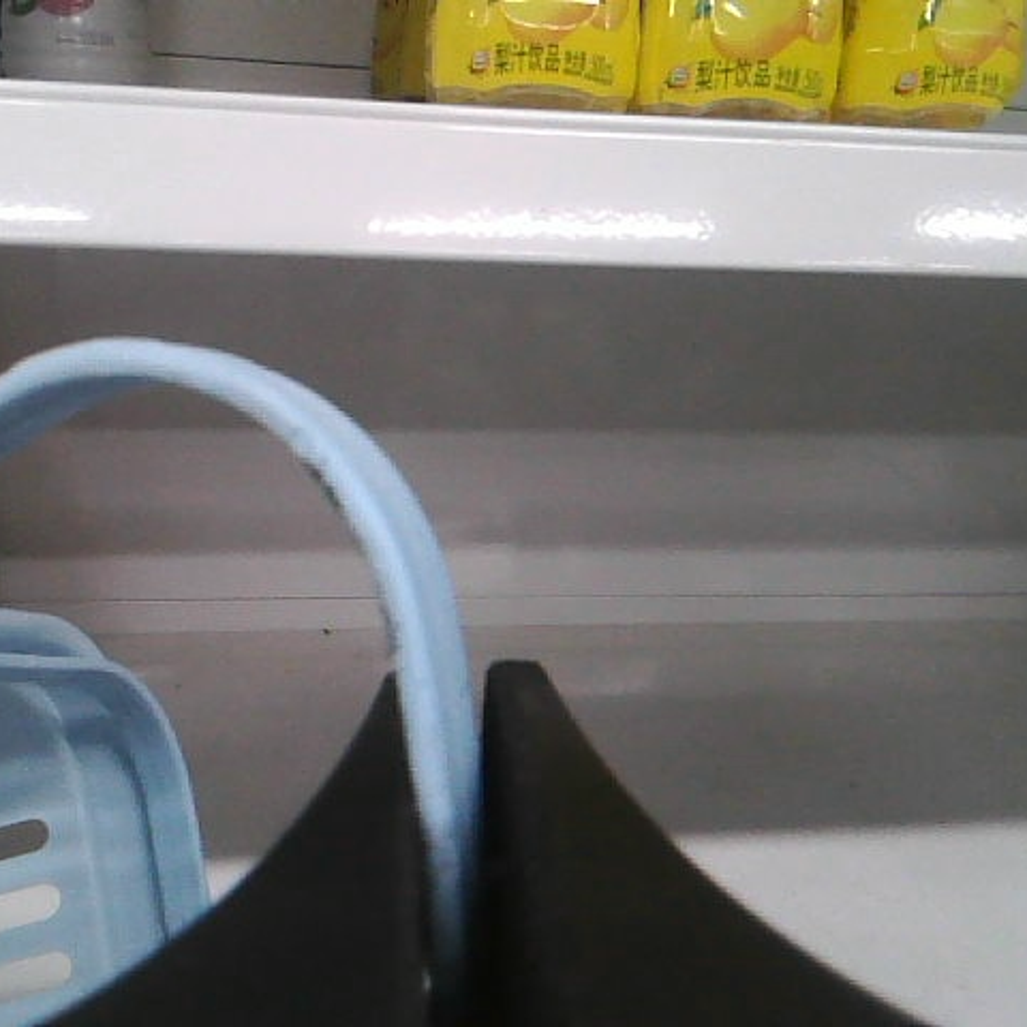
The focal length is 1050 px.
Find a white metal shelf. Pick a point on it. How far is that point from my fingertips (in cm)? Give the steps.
Where the fingertips would meet: pixel (464, 727), depth ≈ 12.0 cm
White metal shelf: pixel (491, 193), depth ≈ 23.1 cm
Ahead = object depth - fingertip depth = 23.1 - 12.0 = 11.1 cm
Right of the fingertips ≈ 0.6 cm
Down from the fingertips ≈ -9.0 cm
Straight-line distance = sqrt(ahead^2 + right^2 + down^2) = sqrt(11.1^2 + 0.6^2 + (-9.0)^2) = 14.3 cm
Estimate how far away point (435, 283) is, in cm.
58.0
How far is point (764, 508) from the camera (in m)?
0.667
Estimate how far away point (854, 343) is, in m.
0.634
